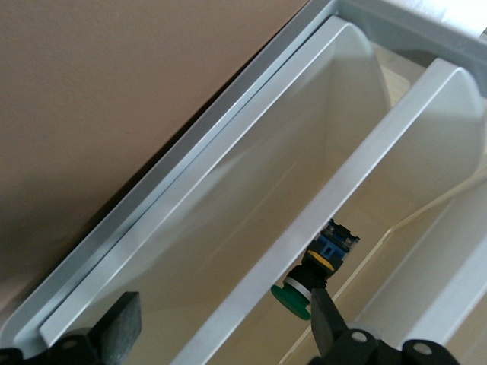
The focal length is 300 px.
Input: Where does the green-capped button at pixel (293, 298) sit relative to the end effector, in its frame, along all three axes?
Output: About 4.7cm right, 3.1cm down and 6.2cm forward.
